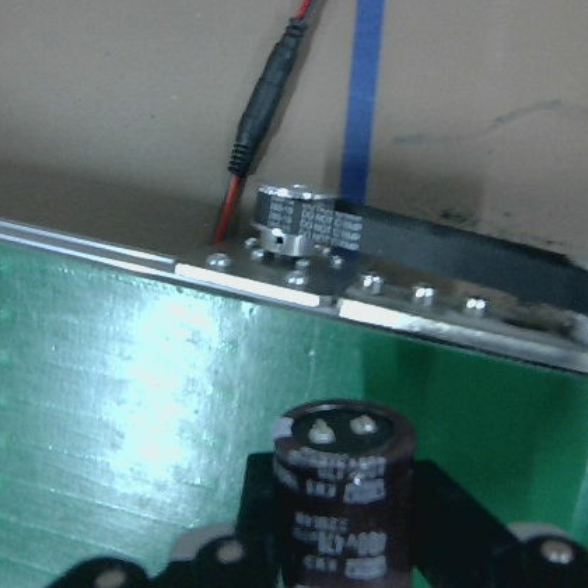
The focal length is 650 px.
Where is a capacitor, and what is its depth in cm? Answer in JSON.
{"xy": [342, 468], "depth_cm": 12.7}
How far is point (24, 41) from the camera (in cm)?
27.0
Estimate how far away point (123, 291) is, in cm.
19.4
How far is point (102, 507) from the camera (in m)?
0.209
